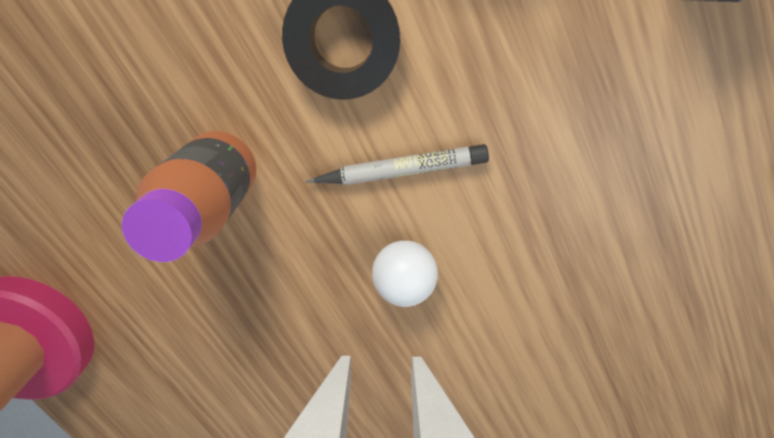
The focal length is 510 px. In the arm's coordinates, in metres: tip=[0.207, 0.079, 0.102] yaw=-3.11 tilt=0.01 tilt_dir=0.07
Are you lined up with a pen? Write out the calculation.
Pen: at (406, 165)
Where the gripper would land: (386, 172)
Offset right in the image ≈ 0.011 m
Offset up in the image ≈ 0.005 m
Image right, in the arm's axes = (cos(yaw), sin(yaw)) = (cos(-3.11), sin(-3.11)) = (-1.000, -0.032)
Image up, in the arm's axes = (-sin(yaw), cos(yaw)) = (0.032, -1.000)
Move = offset right × image right + offset up × image up = 0.011 × (-1.000, -0.032) + 0.005 × (0.032, -1.000) = (-0.011, -0.005) m
Goal = tip + move = (0.207, 0.079) + (-0.011, -0.005) = (0.196, 0.074) m
Distance to move = √((-0.011)² + (-0.005)²) = 0.012 m
Lined up (within 0.02 m)? 0.012 < 0.02, so yes
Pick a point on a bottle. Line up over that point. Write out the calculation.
Bottle: at (189, 196)
Where the gripper would land: (386, 172)
Offset right in the image ≈ -0.089 m
Offset up in the image ≈ 0.010 m (as if seen from straight overhead; perspective puts the point's pixel below the landing spot)
Image right, in the arm's axes = (cos(yaw), sin(yaw)) = (cos(-3.11), sin(-3.11)) = (-1.000, -0.032)
Image up, in the arm's axes = (-sin(yaw), cos(yaw)) = (0.032, -1.000)
Move = offset right × image right + offset up × image up = -0.089 × (-1.000, -0.032) + 0.010 × (0.032, -1.000) = (0.089, -0.007) m
Goal = tip + move = (0.207, 0.079) + (0.089, -0.007) = (0.296, 0.072) m
Distance to move = √(0.089² + (-0.007)²) = 0.089 m
Already lined up (within 0.02 m)? 0.089 ≥ 0.02, so no
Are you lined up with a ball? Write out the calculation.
Ball: at (404, 273)
Where the gripper would land: (386, 172)
Offset right in the image ≈ 0.011 m
Offset up in the image ≈ -0.051 m
Image right, in the arm's axes = (cos(yaw), sin(yaw)) = (cos(-3.11), sin(-3.11)) = (-1.000, -0.032)
Image up, in the arm's axes = (-sin(yaw), cos(yaw)) = (0.032, -1.000)
Move = offset right × image right + offset up × image up = 0.011 × (-1.000, -0.032) + (-0.051) × (0.032, -1.000) = (-0.013, 0.051) m
Goal = tip + move = (0.207, 0.079) + (-0.013, 0.051) = (0.194, 0.130) m
Distance to move = √((-0.013)² + 0.051²) = 0.053 m
Lined up (within 0.02 m)? 0.053 ≥ 0.02, so no
